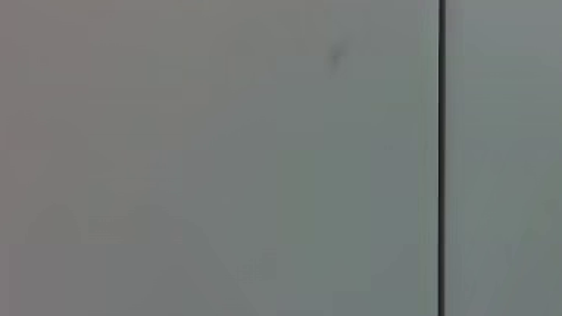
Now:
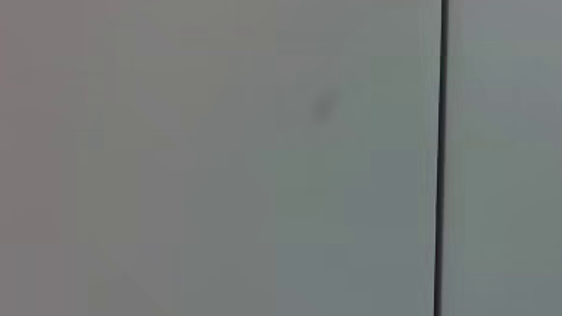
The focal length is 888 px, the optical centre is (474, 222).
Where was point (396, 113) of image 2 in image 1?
[401, 63]
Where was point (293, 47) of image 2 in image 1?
[307, 4]
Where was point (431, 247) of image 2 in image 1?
[435, 182]
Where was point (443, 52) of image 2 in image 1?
[442, 7]
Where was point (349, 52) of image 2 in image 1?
[358, 8]
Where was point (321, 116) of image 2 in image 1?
[334, 66]
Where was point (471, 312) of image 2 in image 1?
[471, 238]
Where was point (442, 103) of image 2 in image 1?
[442, 54]
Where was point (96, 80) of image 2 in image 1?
[134, 35]
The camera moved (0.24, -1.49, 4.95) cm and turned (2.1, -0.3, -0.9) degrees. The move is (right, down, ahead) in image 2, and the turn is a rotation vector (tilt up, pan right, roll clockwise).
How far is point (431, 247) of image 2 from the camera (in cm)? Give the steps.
In image 1: (435, 182)
Lens distortion: small
Corrected for the turn = (435, 182) rotated by (-2.1, 0.3, 0.9) degrees = (440, 214)
Shift in y = 214 - 247 = -33 px
Pixels from centre = 214 - 222 = -8 px
Depth = (focal length · move down - pixels from centre · move ahead) / shift = (888 · (-1.49) - (-8) · 4.95) / (-33) = (-1323.12 - (-39.6)) / (-33) = -1283.52 / (-33) = 38.9 cm
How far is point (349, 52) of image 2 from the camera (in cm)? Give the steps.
In image 1: (358, 8)
Lens distortion: small
Corrected for the turn = (358, 8) rotated by (-2.1, 0.3, 0.9) degrees = (367, 41)
Shift in x = 367 - 349 = 18 px
Pixels from centre = 367 - 474 = -107 px
Depth = (focal length · move right - pixels from centre · move ahead) / shift = (888 · 0.24 - (-107) · 4.95) / 18 = (213.12 - (-529.65)) / 18 = 742.77 / 18 = 41.3 cm
